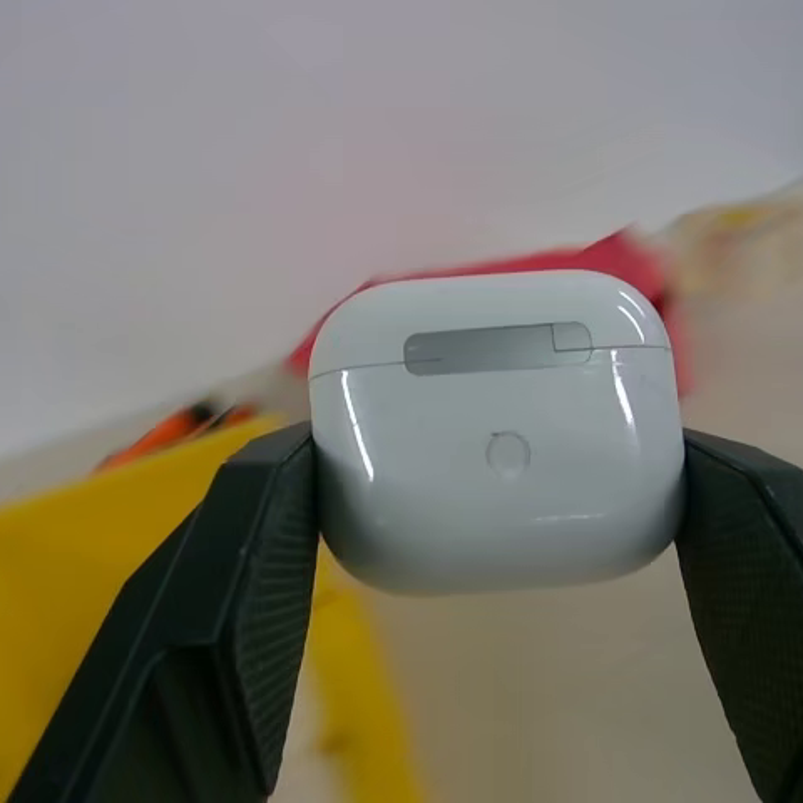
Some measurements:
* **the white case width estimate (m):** 0.05
